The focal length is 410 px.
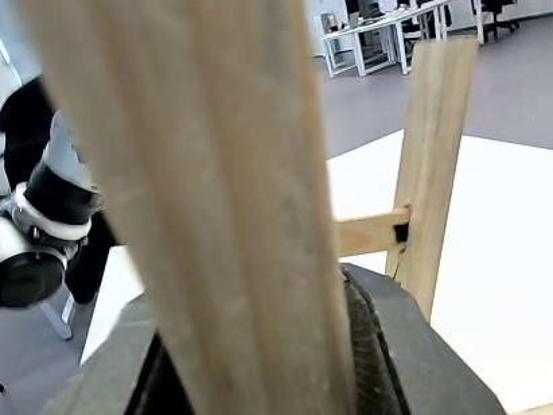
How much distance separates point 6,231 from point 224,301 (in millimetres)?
376

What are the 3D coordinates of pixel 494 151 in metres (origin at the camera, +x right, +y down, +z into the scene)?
(0.319, -0.080, 0.626)

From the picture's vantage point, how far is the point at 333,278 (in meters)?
0.060

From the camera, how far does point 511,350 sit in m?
0.300

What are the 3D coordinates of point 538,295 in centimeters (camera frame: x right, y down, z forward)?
(21.8, 7.4, 34.1)

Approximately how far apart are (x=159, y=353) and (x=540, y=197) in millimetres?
521

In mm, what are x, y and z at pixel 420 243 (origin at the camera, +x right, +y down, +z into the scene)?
(66, 17, 189)

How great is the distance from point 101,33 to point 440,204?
0.163 metres

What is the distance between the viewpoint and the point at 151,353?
62mm

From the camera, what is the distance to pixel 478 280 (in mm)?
382

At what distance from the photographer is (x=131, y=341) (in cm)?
6.4

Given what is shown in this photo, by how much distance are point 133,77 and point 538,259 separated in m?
0.425

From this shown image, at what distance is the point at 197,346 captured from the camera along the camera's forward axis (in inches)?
2.32

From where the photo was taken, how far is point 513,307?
0.338m

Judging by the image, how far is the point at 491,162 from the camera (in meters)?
0.597

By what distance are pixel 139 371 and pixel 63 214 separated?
34.5 centimetres

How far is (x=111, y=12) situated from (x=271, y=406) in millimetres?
59

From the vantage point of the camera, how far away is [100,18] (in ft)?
0.156
